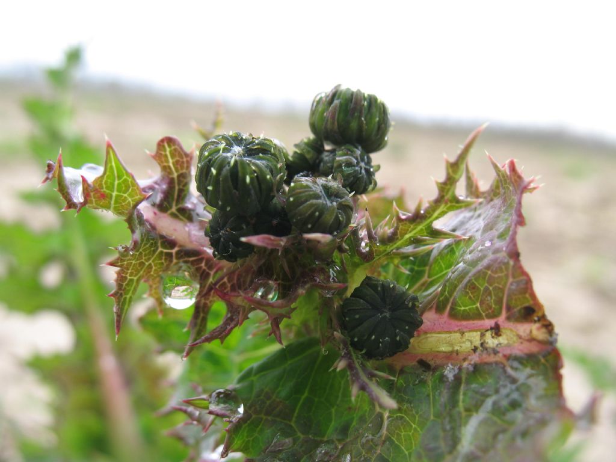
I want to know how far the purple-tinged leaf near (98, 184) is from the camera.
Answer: 3.3 in
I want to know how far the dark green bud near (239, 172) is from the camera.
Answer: 3.0 in
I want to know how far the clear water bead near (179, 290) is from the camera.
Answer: 3.5 in
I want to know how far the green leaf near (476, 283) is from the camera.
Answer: 3.2 in
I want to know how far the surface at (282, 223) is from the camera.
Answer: 3.2 in
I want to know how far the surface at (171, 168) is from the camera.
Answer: 3.5 in
